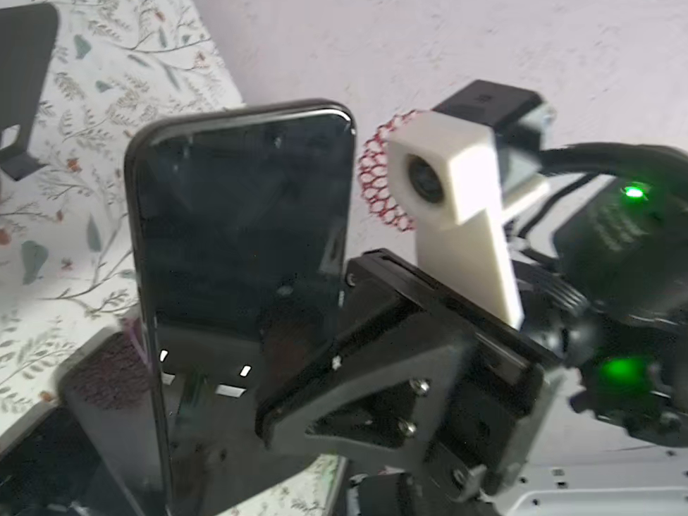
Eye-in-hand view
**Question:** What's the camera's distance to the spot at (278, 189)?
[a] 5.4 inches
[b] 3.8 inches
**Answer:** [a]

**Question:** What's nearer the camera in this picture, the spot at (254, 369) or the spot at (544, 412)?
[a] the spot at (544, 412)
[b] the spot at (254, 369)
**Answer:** [b]

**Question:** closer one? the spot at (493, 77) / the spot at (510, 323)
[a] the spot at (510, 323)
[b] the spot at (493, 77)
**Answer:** [a]

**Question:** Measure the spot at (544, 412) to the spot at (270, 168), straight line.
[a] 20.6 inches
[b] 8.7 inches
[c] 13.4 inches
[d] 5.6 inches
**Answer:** [d]

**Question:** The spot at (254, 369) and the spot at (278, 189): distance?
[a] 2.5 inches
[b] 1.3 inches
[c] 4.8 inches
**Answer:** [a]

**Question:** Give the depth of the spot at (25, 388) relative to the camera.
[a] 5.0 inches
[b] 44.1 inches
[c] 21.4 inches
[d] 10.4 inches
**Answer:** [d]

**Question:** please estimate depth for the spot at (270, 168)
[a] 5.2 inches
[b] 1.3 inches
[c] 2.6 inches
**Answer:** [a]

